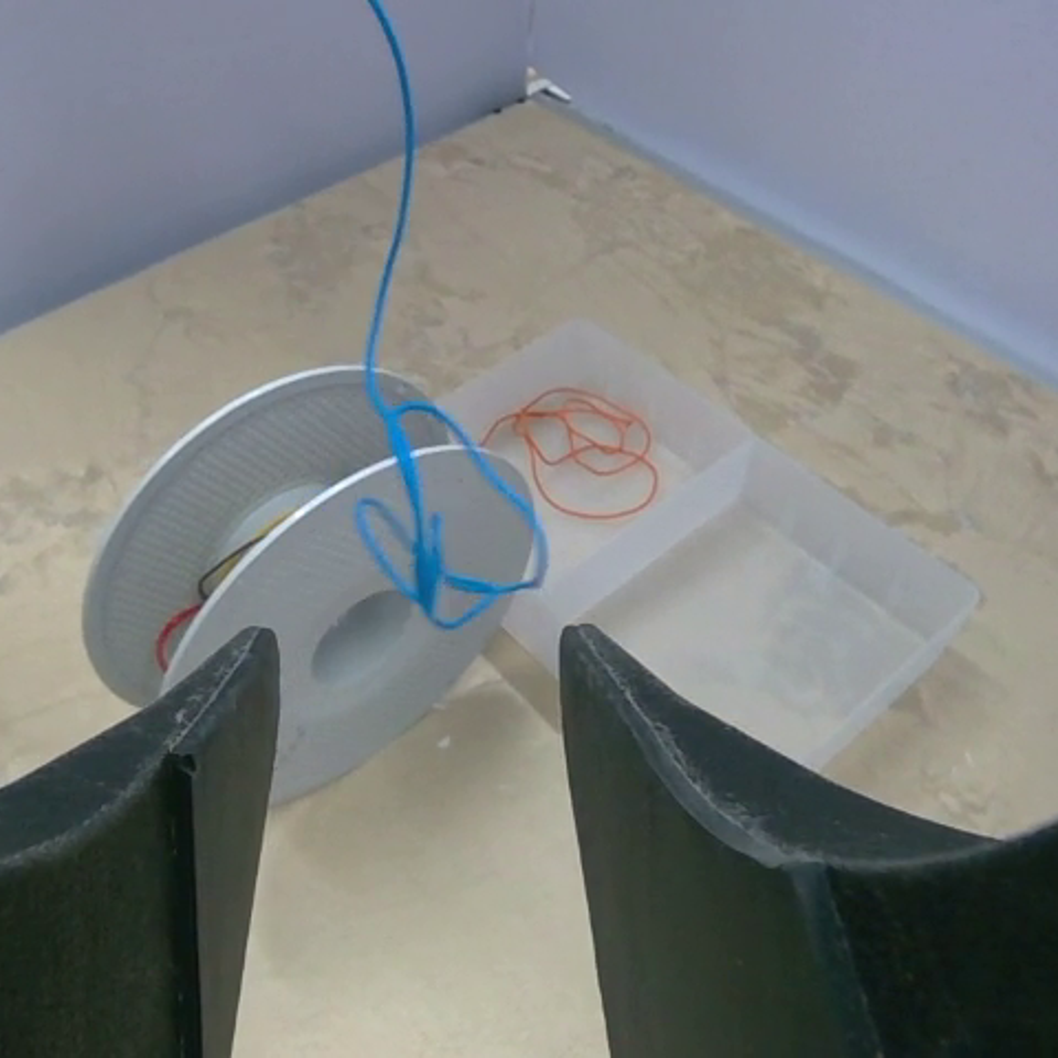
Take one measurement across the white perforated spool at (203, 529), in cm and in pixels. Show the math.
Real size ~ 16.4 cm
Endpoints: (87, 650), (360, 368)
Apparent size = sqrt((360 - 87)**2 + (650 - 368)**2) = 392 px
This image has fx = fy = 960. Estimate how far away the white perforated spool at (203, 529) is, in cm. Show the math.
Depth = focal length * real size / apparent size = 960 * 16.4 / 392 = 40.2 cm
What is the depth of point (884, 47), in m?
0.64
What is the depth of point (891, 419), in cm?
62.1
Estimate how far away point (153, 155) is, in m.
0.77
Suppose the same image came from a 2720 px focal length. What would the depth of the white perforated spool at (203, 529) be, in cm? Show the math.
Depth = focal length * real size / apparent size = 2720 * 16.4 / 392 = 113.8 cm
